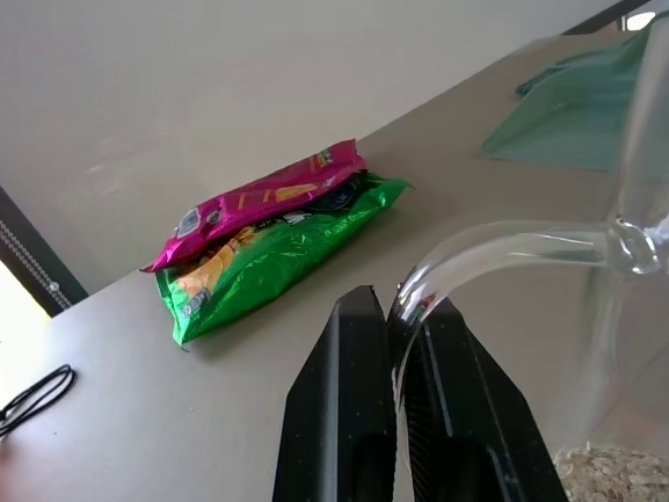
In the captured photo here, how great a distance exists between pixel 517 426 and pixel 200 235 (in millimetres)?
346

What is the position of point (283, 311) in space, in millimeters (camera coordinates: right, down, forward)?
(-34, 41, 309)

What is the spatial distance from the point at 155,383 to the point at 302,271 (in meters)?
0.12

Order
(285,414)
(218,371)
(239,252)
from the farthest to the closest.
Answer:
(239,252), (218,371), (285,414)

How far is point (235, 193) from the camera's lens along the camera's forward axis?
1.381ft

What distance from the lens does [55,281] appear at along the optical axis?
0.53 m

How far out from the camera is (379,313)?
0.249 feet

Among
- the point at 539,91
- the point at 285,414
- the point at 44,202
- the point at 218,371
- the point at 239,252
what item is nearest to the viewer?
the point at 285,414

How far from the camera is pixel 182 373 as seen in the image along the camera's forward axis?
287 mm

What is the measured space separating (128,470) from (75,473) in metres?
0.04

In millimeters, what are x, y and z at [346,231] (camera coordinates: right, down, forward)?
(9, -15, 344)

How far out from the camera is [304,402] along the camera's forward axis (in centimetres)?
6.5

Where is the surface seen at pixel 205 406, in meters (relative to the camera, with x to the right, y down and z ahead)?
(-0.072, 0.088, 0.256)

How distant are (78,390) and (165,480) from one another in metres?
0.13

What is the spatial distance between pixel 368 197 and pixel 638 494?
256mm

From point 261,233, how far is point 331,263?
0.201ft

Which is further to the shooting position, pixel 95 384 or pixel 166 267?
pixel 166 267

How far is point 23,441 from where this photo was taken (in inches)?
11.20

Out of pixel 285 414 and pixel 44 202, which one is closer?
pixel 285 414

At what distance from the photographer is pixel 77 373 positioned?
0.33 meters

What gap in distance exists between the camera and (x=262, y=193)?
40.3cm

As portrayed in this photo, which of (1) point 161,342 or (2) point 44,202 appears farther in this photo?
(2) point 44,202

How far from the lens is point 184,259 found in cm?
38.0
